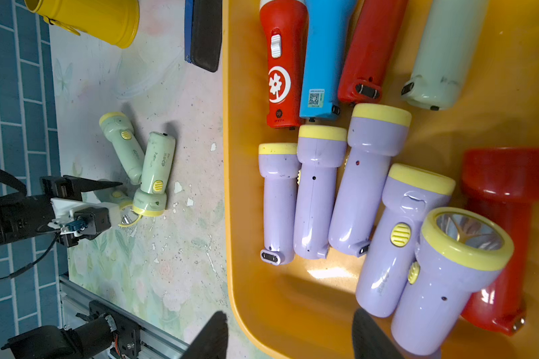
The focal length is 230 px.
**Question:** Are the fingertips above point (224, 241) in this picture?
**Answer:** No.

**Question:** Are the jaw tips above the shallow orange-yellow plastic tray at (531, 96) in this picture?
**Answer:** No.

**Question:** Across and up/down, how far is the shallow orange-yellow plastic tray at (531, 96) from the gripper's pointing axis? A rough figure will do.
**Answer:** It's 180 mm to the right and 72 mm up in the gripper's frame.

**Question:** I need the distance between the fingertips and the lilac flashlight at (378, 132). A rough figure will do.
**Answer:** My estimate: 140 mm.

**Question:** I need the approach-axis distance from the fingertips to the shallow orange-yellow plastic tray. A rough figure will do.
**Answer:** About 115 mm.

